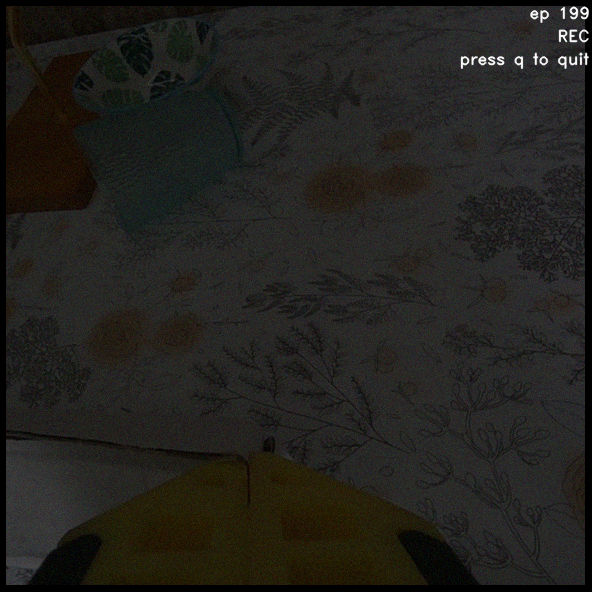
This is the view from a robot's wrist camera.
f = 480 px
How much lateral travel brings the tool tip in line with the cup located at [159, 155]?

Left: 51mm

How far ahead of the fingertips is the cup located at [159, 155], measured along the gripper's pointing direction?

241mm

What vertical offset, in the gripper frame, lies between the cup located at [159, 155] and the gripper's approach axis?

Up: 27mm

